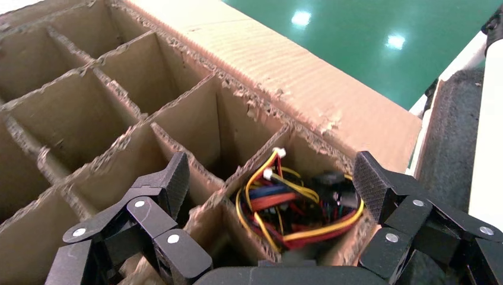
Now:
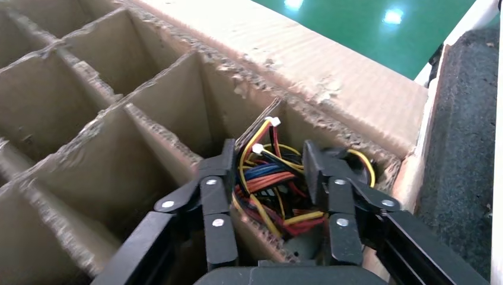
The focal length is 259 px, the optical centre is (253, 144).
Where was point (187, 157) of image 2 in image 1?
[203, 175]
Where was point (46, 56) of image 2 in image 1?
[84, 74]
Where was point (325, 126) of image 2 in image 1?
[326, 153]
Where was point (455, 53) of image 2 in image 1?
[447, 89]
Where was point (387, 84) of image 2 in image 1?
[383, 117]
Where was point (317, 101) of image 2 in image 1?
[320, 131]
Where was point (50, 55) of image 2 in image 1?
[87, 72]
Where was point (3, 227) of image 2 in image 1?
[44, 224]
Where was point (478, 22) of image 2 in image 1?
[468, 63]
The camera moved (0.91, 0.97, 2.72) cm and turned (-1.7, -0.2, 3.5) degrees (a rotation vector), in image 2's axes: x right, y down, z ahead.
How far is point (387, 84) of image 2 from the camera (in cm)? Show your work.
In image 1: (383, 117)
Lens distortion: small
Corrected for the turn = (383, 117) rotated by (1.7, 0.2, -3.5) degrees = (383, 101)
Shift in y = 101 - 84 = 17 px
Pixels from centre = 101 - 144 = -43 px
Depth = (focal length * move down - pixels from centre * move ahead) / shift = (259 * 0.97 - (-43) * 2.72) / 17 = (251.23 - (-116.96)) / 17 = 368.19 / 17 = 21.7 cm
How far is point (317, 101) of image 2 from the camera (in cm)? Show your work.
In image 1: (320, 131)
Lens distortion: small
Corrected for the turn = (320, 131) rotated by (1.7, 0.2, -3.5) degrees = (320, 119)
Shift in y = 119 - 101 = 18 px
Pixels from centre = 119 - 144 = -25 px
Depth = (focal length * move down - pixels from centre * move ahead) / shift = (259 * 0.97 - (-25) * 2.72) / 18 = (251.23 - (-68)) / 18 = 319.23 / 18 = 17.7 cm
